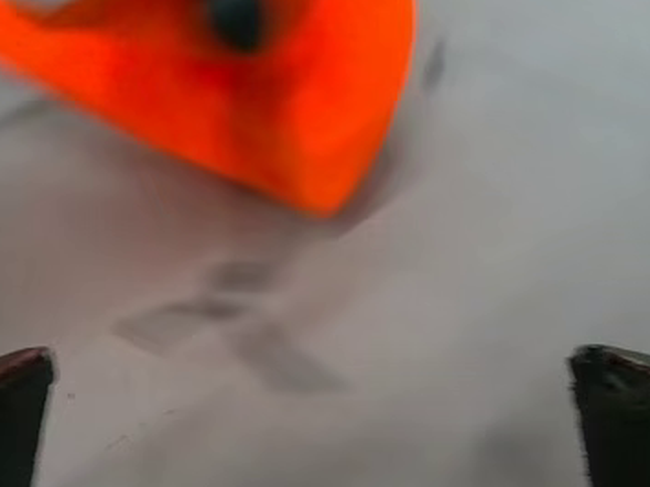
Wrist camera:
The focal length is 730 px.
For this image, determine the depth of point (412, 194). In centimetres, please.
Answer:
22.8 cm
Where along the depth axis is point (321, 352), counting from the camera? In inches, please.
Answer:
7.3 in
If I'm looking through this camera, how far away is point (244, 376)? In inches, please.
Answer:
7.1 in
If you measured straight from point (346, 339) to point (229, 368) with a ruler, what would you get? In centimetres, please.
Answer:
3.1 cm
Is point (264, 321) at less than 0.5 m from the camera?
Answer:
yes
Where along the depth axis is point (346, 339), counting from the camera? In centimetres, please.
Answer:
18.8 cm
